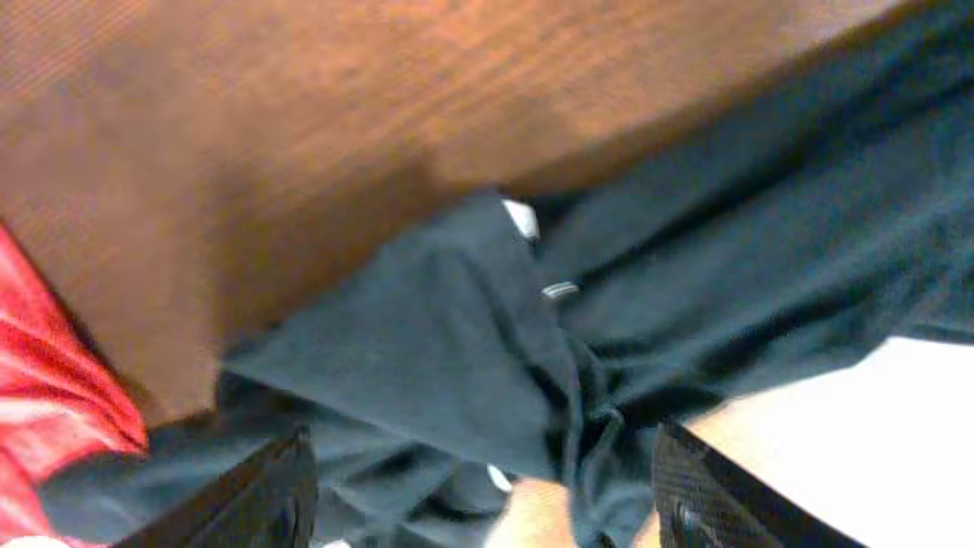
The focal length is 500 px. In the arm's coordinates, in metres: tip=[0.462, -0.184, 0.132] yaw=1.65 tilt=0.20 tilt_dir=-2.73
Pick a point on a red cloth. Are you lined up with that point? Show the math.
Red cloth: pixel (69, 413)
Going straight down, the gripper lands at: (505, 280)
Error right in the image ≈ -0.221 m
Error up in the image ≈ -0.078 m
Image right, in the arm's axes = (cos(yaw), sin(yaw)) = (cos(1.65), sin(1.65)) = (-0.079, 0.997)
Image up, in the arm's axes = (-sin(yaw), cos(yaw)) = (-0.997, -0.079)
Move = error right * image right + error up * image up = -0.221 * (-0.079, 0.997) + (-0.078) * (-0.997, -0.079) = (0.095, -0.214) m
Goal = tip + move = (0.462, -0.184) + (0.095, -0.214) = (0.557, -0.398) m
Distance to move = sqrt(0.095^2 + (-0.214)^2) = 0.234 m
Lined up (within 0.02 m)? 0.234 >= 0.02, so no
